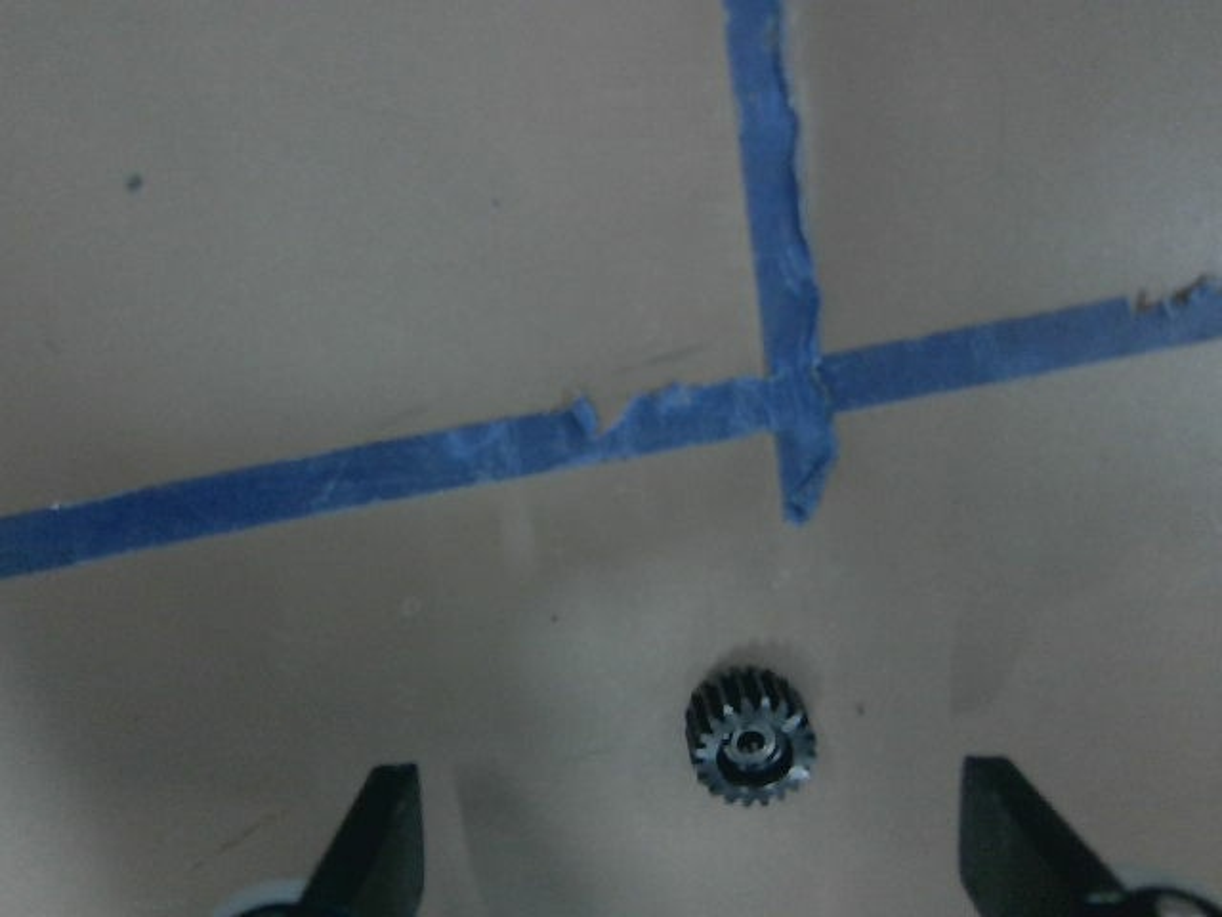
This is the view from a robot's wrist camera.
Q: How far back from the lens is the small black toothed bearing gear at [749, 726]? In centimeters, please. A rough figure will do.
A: 15
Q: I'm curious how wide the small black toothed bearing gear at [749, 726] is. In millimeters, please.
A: 21
